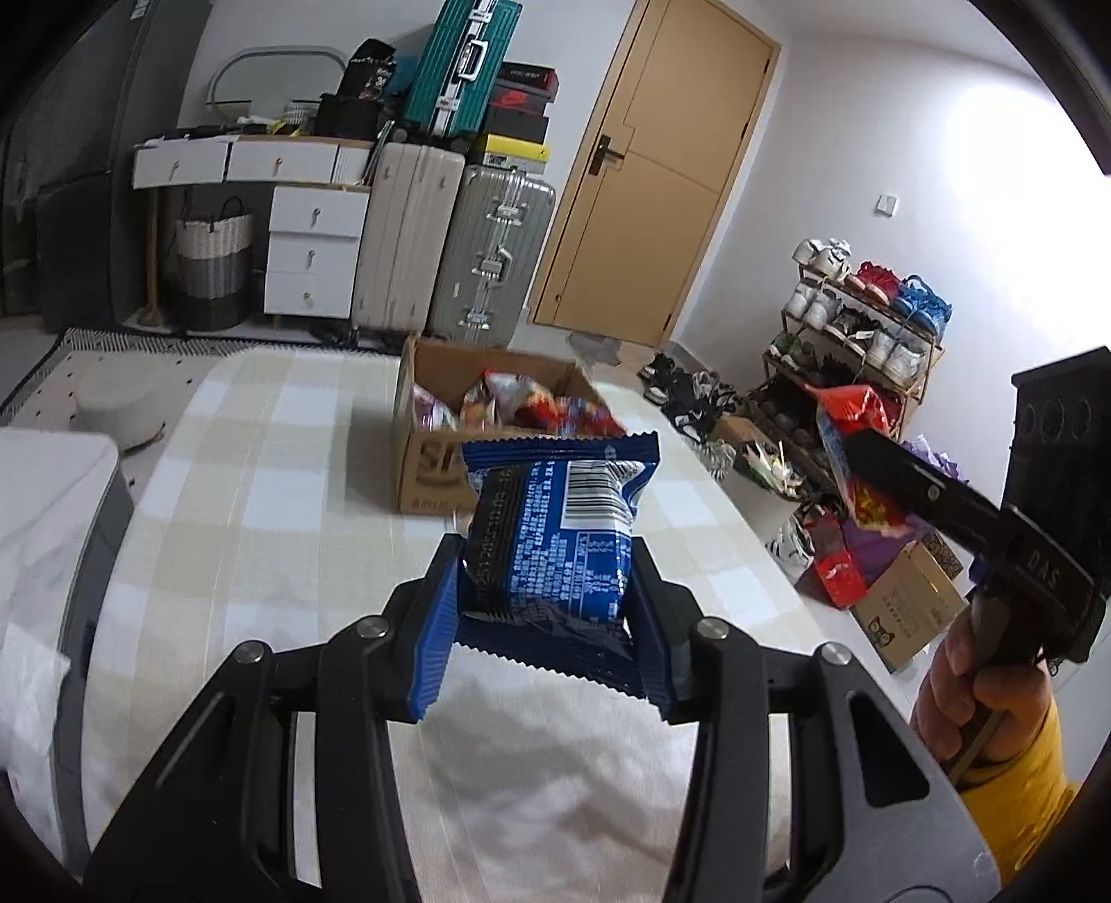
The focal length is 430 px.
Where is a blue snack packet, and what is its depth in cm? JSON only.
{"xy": [549, 540], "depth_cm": 11.3}
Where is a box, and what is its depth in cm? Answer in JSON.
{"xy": [430, 471], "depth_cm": 38.9}
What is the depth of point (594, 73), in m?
1.484
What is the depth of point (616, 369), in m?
2.070
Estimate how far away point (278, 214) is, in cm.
113.3
